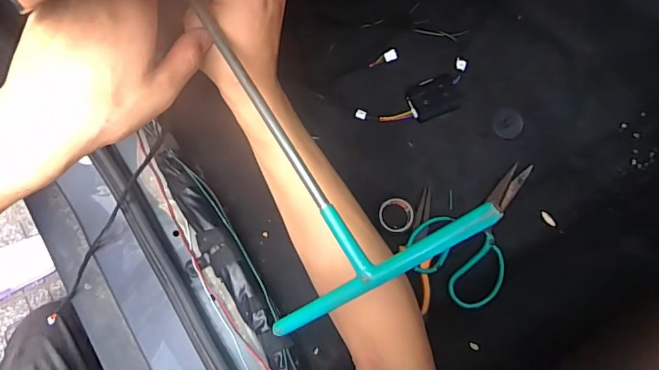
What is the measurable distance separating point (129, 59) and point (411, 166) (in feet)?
1.459

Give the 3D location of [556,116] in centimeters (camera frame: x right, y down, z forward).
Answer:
(30.3, -9.1, 66.8)

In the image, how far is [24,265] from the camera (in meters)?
0.894

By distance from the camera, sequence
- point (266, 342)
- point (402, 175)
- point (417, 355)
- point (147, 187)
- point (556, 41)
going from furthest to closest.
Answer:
1. point (556, 41)
2. point (402, 175)
3. point (147, 187)
4. point (266, 342)
5. point (417, 355)

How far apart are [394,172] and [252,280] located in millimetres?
238

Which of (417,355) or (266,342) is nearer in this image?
(417,355)

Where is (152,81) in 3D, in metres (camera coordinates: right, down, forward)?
(-0.103, -0.060, 0.270)

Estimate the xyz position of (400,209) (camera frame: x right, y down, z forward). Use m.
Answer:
(0.090, 0.031, 0.612)

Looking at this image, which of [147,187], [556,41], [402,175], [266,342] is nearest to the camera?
[266,342]

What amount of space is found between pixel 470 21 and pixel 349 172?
28.8 centimetres

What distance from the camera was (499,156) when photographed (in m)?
0.659

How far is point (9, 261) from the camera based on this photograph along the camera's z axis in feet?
2.895

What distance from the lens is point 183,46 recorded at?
0.291 meters

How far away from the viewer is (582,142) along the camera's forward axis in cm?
66.2

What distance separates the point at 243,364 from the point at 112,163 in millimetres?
272

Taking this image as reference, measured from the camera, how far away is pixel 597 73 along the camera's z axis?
2.286 feet

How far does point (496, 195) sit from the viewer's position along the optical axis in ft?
2.092

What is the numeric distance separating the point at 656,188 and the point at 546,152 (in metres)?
0.130

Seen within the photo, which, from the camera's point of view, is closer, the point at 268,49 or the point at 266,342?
the point at 268,49

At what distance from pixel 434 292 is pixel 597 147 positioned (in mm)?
306

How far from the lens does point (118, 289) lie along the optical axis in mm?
547

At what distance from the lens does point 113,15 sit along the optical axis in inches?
9.78

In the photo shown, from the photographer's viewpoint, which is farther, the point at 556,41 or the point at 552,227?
the point at 556,41
